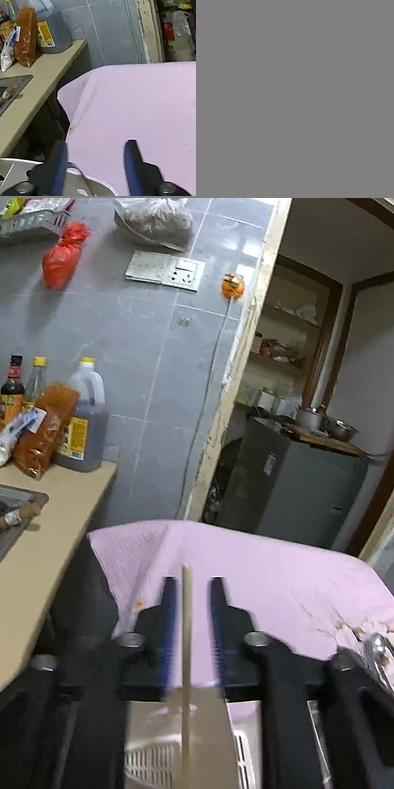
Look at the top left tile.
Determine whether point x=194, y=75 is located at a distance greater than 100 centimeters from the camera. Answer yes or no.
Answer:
no
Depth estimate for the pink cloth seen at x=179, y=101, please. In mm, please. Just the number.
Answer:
382
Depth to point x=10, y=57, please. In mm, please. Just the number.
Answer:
727
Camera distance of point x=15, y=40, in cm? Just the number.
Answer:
69.5
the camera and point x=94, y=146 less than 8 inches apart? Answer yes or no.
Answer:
no
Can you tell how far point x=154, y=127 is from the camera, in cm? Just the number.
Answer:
35.5
